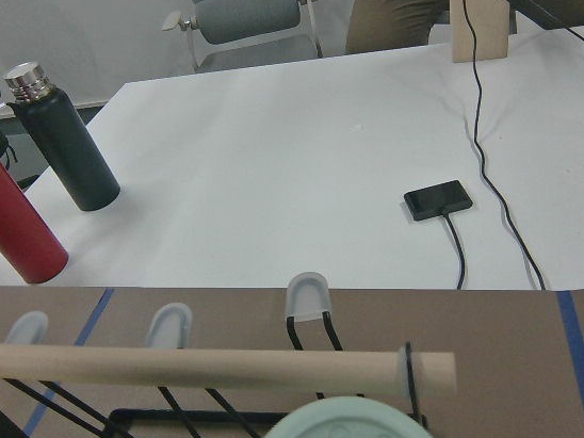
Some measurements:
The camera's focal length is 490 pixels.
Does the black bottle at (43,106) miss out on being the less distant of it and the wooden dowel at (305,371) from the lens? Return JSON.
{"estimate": "yes"}

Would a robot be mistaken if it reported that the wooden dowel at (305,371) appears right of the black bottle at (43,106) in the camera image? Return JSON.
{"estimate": "no"}

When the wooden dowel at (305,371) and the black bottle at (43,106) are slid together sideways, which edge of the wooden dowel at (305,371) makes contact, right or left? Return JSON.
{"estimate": "left"}

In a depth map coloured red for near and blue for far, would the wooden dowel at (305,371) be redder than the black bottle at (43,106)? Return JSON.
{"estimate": "yes"}

